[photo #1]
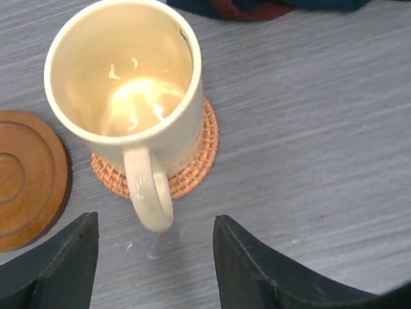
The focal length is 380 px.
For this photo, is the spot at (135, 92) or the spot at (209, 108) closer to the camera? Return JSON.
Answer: {"result": "spot at (135, 92)"}
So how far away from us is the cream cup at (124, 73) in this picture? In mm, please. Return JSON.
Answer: {"result_mm": 233}
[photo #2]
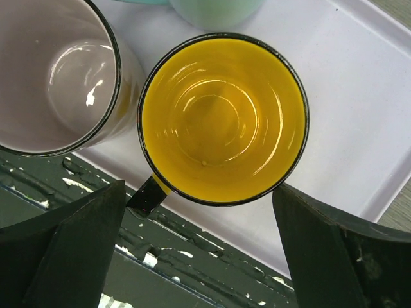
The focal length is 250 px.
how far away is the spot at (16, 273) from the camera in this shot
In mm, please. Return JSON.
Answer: {"result_mm": 63}
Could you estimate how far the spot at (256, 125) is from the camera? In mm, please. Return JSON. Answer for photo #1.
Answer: {"result_mm": 284}
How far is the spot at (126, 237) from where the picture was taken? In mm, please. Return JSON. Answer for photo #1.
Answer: {"result_mm": 263}
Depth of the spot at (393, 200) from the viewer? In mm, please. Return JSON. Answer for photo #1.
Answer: {"result_mm": 269}
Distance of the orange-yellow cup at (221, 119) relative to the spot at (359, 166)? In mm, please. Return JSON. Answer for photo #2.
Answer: {"result_mm": 138}
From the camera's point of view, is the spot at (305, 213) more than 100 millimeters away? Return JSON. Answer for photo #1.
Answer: {"result": true}
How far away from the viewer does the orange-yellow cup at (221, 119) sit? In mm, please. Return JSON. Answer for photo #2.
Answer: {"result_mm": 167}
